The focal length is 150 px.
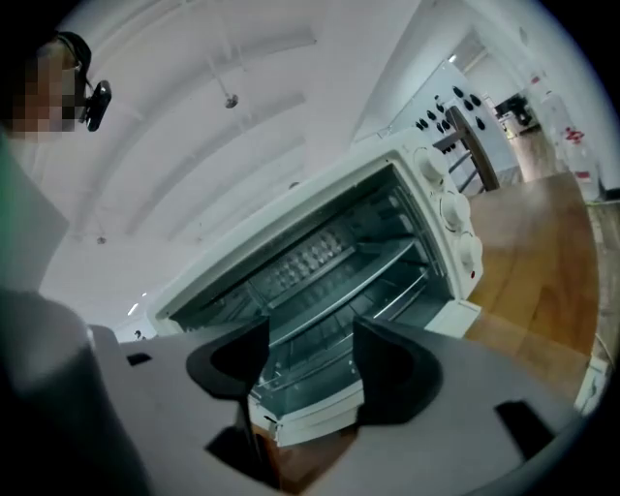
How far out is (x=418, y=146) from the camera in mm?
143

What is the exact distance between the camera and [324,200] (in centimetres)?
14.4

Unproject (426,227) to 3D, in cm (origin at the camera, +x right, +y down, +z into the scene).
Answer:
(15.4, -2.5, 16.2)

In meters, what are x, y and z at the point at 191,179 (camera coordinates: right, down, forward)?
(-2.817, -1.579, 2.748)

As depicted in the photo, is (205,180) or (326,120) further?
(205,180)

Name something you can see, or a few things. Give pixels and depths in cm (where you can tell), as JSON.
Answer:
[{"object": "baking tray", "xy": [344, 292]}, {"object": "toaster oven", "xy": [388, 208], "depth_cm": 20.7}, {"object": "wire rack", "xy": [392, 299]}]

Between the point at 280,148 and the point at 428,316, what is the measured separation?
479.1 cm

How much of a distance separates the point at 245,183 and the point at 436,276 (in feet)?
16.773

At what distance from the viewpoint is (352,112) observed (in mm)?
1961

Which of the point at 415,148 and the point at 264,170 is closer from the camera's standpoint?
the point at 415,148

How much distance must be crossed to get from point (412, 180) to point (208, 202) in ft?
16.798

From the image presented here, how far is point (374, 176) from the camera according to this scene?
6.19 inches

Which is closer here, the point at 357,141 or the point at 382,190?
the point at 382,190

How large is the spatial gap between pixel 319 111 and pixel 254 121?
143.7cm

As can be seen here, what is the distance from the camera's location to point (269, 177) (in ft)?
15.828

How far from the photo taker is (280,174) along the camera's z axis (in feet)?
16.459

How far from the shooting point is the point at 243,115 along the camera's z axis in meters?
2.189

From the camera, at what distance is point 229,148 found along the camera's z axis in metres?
2.746
